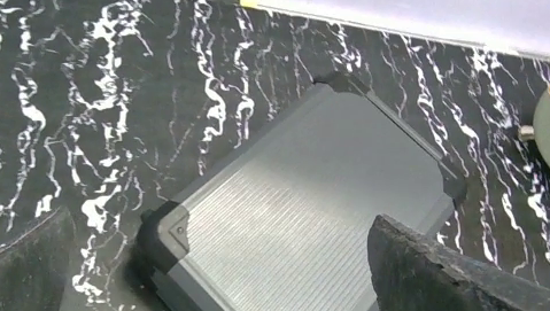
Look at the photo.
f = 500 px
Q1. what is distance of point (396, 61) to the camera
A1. I'd say 0.791 m.

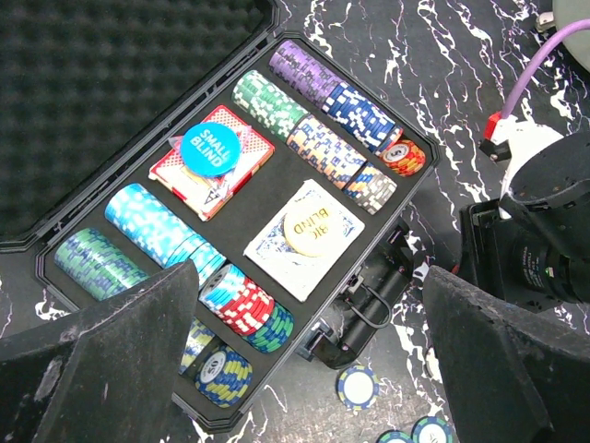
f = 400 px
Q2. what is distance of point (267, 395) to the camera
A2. I'd say 0.364 m.

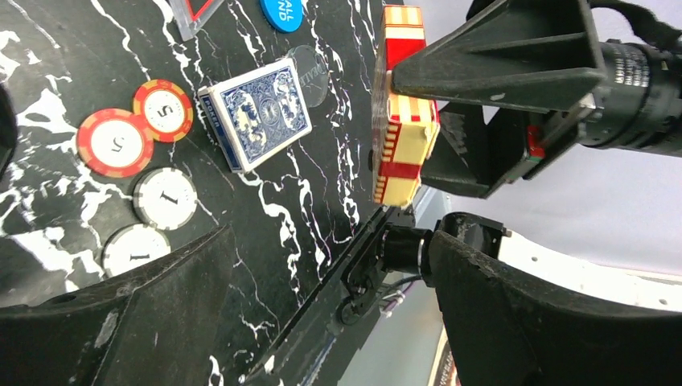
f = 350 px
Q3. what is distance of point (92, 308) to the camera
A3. I'd say 0.066 m.

